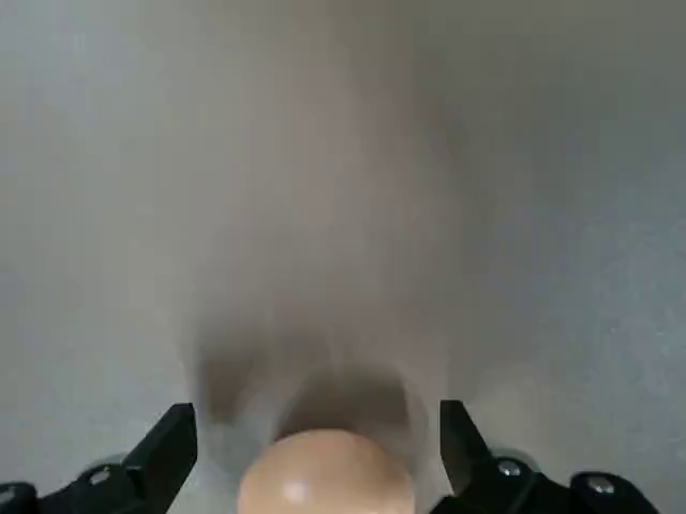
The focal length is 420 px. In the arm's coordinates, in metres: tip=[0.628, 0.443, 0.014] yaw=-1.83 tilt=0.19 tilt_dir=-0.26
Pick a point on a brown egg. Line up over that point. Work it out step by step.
Brown egg: at (317, 471)
Where the gripper would land: (321, 403)
Error right in the picture ≈ -0.001 m
Error up in the picture ≈ -0.014 m
Picture right, in the arm's axes = (cos(yaw), sin(yaw)) = (cos(-1.83), sin(-1.83)) = (-0.256, -0.967)
Picture up, in the arm's axes = (-sin(yaw), cos(yaw)) = (0.967, -0.256)
Move = error right × picture right + error up × picture up = -0.001 × (-0.256, -0.967) + (-0.014) × (0.967, -0.256) = (-0.013, 0.005) m
Target = tip + move = (0.628, 0.443) + (-0.013, 0.005) = (0.615, 0.448) m
Length of the move = √((-0.013)² + 0.005²) = 0.014 m
Lined up already (within 0.02 m)? 0.014 < 0.02, so yes
